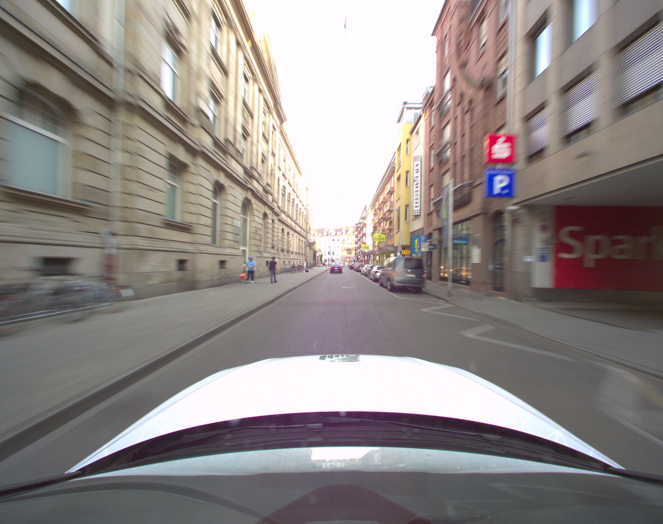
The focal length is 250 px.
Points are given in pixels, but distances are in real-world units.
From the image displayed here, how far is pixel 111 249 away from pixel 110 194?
75.4 inches

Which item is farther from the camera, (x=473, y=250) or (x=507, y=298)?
(x=473, y=250)

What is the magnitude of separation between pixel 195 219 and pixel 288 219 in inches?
960

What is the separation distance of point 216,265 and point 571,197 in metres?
16.0

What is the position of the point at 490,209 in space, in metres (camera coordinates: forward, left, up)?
(12.74, -7.92, 2.57)

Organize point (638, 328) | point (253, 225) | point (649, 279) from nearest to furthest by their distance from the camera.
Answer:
point (638, 328) → point (649, 279) → point (253, 225)

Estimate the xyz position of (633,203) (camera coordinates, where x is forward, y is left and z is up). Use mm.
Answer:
(10109, -12118, 2281)

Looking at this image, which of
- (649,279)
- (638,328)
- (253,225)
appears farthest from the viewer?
(253,225)

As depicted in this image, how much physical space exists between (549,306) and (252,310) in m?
10.7

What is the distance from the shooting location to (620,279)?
10372 millimetres

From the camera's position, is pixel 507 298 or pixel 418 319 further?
pixel 507 298

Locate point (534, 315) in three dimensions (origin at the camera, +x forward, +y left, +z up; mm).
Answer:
(8087, -6457, -1760)

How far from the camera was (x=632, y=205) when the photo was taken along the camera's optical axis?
34.0 ft

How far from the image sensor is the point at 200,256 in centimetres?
1152

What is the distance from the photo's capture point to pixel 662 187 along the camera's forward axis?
800cm

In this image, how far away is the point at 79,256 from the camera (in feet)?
23.0

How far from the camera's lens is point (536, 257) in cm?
1044

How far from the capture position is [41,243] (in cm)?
612

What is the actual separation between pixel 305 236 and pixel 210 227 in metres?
42.1

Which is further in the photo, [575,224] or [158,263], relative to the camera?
[575,224]

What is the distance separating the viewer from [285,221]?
32.6 meters

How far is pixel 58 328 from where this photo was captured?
490 cm

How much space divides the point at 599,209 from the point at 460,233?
17.7ft
